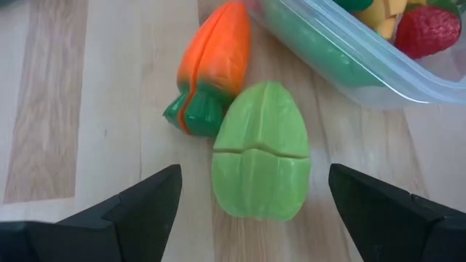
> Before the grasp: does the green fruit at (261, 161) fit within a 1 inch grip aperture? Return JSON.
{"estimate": false}
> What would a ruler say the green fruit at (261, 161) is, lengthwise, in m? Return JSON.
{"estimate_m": 0.071}
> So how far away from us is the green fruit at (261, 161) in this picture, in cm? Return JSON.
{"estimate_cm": 11.7}
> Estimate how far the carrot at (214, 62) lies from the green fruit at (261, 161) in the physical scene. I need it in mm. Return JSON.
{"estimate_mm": 59}
